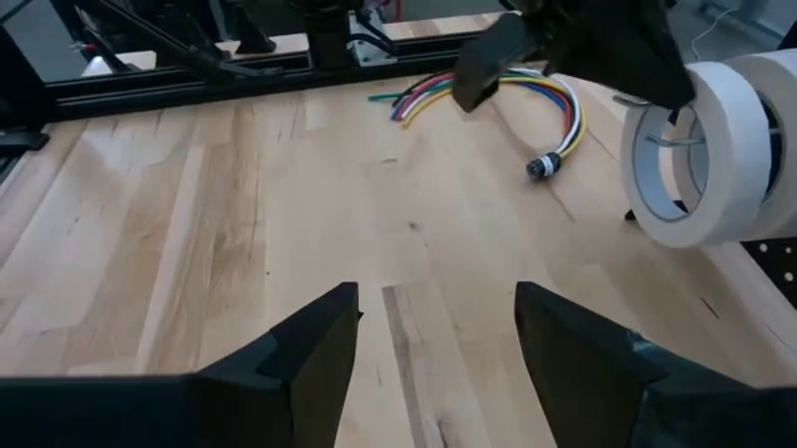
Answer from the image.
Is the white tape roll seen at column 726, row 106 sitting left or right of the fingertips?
right
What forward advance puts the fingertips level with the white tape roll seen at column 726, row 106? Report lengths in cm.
11.7 cm
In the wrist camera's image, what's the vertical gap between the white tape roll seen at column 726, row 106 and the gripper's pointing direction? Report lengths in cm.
up: 4.1 cm
